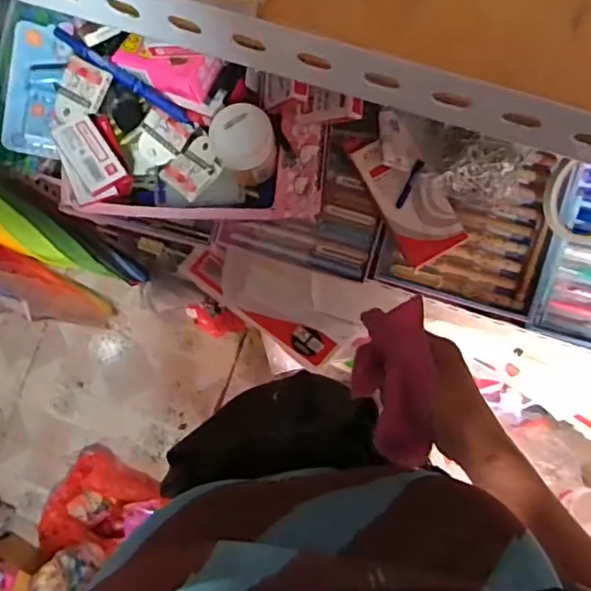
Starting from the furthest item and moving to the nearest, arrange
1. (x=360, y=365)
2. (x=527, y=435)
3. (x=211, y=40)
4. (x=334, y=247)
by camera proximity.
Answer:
(x=527, y=435) > (x=334, y=247) > (x=360, y=365) > (x=211, y=40)

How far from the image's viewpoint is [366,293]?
0.766m

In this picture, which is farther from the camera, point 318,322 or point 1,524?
point 1,524

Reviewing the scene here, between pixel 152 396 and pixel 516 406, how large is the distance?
0.886 m

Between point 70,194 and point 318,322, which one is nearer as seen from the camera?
point 70,194

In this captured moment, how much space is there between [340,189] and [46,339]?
3.685ft

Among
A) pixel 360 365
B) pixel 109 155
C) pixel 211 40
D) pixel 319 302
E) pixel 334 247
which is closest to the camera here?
pixel 211 40

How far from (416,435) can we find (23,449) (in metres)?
1.319

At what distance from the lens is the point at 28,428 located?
1472 mm

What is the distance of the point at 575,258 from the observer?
0.595 m

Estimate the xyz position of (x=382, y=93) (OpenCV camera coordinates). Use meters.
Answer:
(0.031, -0.073, 0.207)

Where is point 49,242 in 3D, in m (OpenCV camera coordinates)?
(-0.271, -0.059, 0.627)

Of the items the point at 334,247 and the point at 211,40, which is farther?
the point at 334,247

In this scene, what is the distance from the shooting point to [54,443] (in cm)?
146.1

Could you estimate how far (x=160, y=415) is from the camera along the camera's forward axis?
1.462 m

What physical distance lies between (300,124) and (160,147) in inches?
5.30

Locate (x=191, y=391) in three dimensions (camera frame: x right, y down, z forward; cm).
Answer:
(-26.7, 24.6, 146.0)

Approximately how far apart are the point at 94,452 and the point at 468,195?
1211 mm

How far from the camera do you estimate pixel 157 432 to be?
1452mm

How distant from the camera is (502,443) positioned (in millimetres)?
435

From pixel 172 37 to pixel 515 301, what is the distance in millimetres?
473

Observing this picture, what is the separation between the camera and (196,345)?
4.803 feet

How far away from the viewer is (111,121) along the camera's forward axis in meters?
0.561
